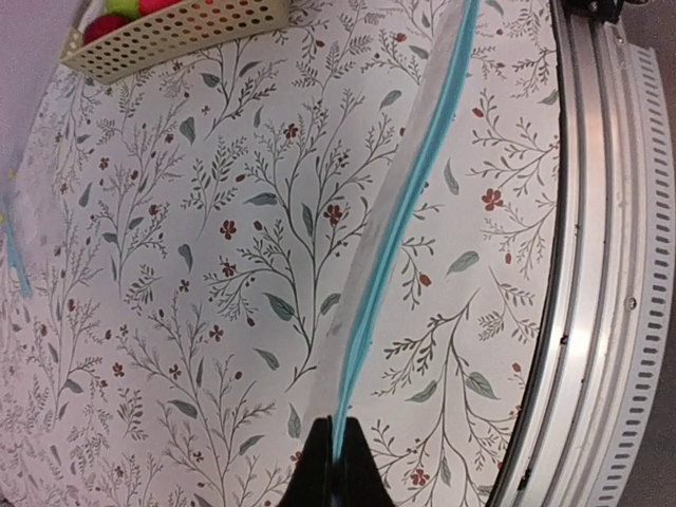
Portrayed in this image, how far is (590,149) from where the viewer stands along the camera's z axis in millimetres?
258

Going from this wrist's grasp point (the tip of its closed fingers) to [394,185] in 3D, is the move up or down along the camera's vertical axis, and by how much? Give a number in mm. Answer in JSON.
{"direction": "up", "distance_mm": 103}

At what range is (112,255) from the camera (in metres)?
0.34

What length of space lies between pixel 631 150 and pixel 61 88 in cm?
73.0

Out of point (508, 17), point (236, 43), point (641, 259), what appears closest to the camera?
point (641, 259)

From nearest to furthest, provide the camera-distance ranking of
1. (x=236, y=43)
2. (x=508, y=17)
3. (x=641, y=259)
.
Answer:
(x=641, y=259)
(x=508, y=17)
(x=236, y=43)

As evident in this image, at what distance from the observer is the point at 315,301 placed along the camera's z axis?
0.29 meters

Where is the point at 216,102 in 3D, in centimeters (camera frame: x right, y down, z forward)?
(-12.1, -14.9, 33.5)

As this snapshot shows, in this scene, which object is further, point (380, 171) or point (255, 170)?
point (255, 170)

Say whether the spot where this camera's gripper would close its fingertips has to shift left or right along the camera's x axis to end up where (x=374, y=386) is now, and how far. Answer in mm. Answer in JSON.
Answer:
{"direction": "right", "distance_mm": 31}

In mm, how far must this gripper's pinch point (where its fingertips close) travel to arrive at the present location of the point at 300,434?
214

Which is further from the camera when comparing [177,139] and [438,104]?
[177,139]

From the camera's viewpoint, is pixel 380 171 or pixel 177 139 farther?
pixel 177 139

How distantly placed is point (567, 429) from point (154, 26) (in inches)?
21.33

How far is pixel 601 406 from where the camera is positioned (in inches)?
8.99

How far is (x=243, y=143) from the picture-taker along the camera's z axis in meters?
0.32

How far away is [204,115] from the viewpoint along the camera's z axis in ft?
1.10

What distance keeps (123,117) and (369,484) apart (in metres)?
0.45

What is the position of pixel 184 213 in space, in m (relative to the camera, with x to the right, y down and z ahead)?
(-0.144, -0.033, 0.324)

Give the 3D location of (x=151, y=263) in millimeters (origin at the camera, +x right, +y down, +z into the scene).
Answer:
(-181, 15, 325)

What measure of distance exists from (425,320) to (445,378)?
0.05 meters

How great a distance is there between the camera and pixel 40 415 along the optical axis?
34.1 centimetres

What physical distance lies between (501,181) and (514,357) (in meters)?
0.14

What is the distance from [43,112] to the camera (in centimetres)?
40.9

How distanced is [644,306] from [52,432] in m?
0.68

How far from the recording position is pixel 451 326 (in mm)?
266

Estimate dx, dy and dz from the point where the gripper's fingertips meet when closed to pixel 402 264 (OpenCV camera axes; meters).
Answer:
(0.053, -0.039, 0.186)
